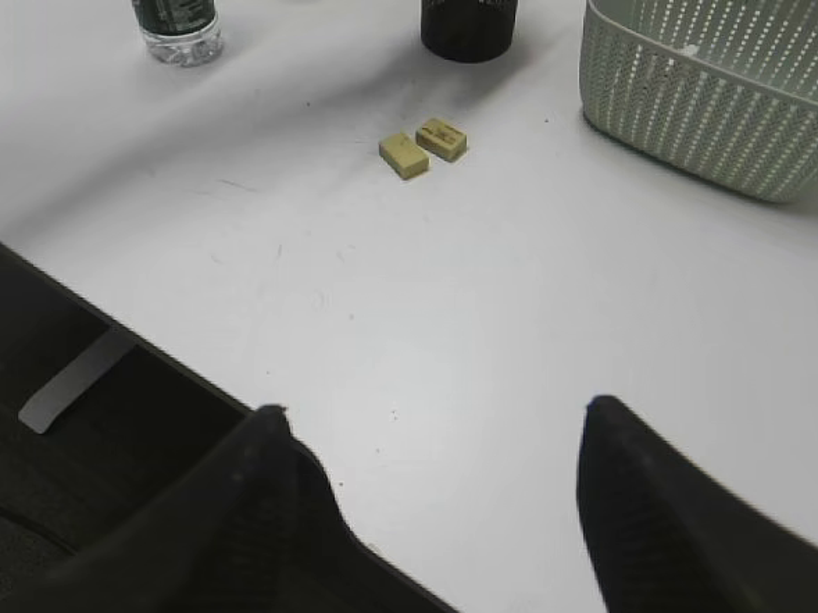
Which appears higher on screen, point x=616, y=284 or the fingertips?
point x=616, y=284
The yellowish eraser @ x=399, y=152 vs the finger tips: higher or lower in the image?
higher
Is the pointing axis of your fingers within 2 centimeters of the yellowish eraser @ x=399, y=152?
no
